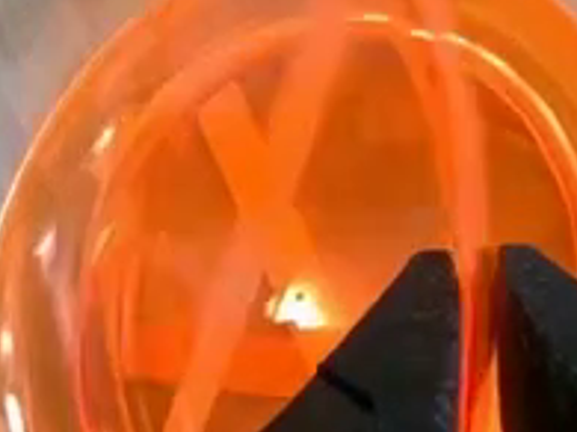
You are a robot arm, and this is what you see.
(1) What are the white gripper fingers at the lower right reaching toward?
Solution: The fingers are black, not white; they point into a shiny, rounded orange object.
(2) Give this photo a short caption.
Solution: Black gripper fingers over a shiny orange rounded object
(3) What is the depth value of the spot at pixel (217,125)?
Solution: 20.7 centimetres
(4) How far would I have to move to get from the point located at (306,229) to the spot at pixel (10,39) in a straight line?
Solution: 12.5 centimetres
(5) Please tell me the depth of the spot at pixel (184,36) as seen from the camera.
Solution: 21.6 centimetres
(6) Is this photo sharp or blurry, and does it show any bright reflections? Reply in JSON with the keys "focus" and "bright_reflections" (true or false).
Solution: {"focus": "blurry", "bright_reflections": true}
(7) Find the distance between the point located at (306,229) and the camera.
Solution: 19.7 centimetres
